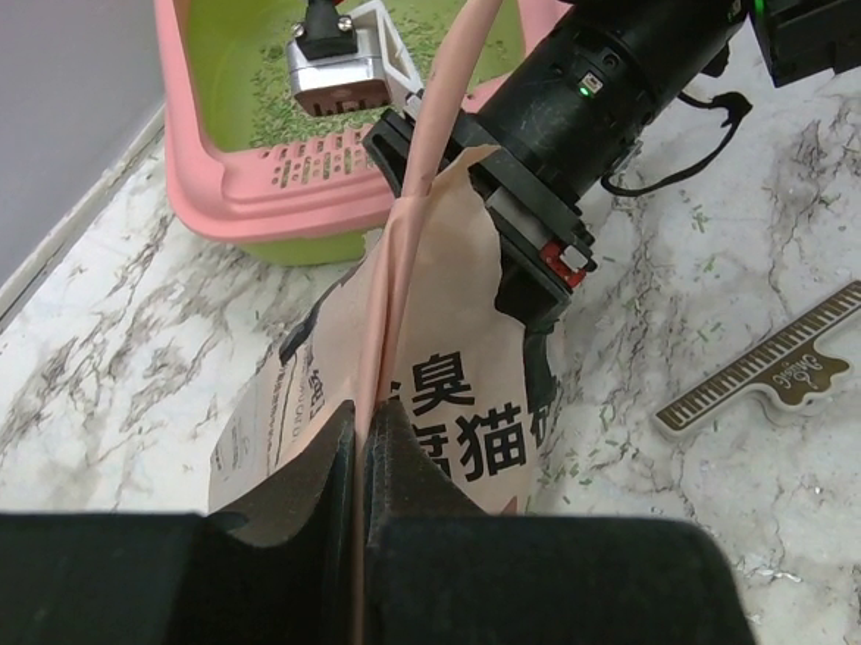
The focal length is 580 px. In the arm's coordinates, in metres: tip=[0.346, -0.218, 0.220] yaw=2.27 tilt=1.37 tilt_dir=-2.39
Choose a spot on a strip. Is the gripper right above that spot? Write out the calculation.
Strip: pixel (780, 368)
Going straight down, the gripper lands at: (368, 414)
Error right in the picture: about 0.179 m
Error up in the picture: about 0.081 m
Picture right, in the arm's axes = (cos(yaw), sin(yaw)) = (cos(2.27), sin(2.27)) = (-0.644, 0.765)
Picture up, in the arm's axes = (-sin(yaw), cos(yaw)) = (-0.765, -0.644)
Move = error right * picture right + error up * picture up = 0.179 * (-0.644, 0.765) + 0.081 * (-0.765, -0.644) = (-0.177, 0.085) m
New position = tip + move = (0.346, -0.218) + (-0.177, 0.085) = (0.169, -0.133) m
Distance to move = sqrt((-0.177)^2 + 0.085^2) = 0.196 m
Lined up (within 0.02 m)? 0.196 >= 0.02, so no
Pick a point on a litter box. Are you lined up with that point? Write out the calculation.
Litter box: pixel (237, 203)
Going straight down, the gripper lands at: (368, 414)
Error right in the picture: about -0.113 m
Error up in the picture: about 0.181 m
Picture right, in the arm's axes = (cos(yaw), sin(yaw)) = (cos(2.27), sin(2.27)) = (-0.644, 0.765)
Picture up, in the arm's axes = (-sin(yaw), cos(yaw)) = (-0.765, -0.644)
Move = error right * picture right + error up * picture up = -0.113 * (-0.644, 0.765) + 0.181 * (-0.765, -0.644) = (-0.066, -0.203) m
New position = tip + move = (0.346, -0.218) + (-0.066, -0.203) = (0.280, -0.421) m
Distance to move = sqrt((-0.066)^2 + (-0.203)^2) = 0.213 m
Lined up (within 0.02 m)? 0.213 >= 0.02, so no
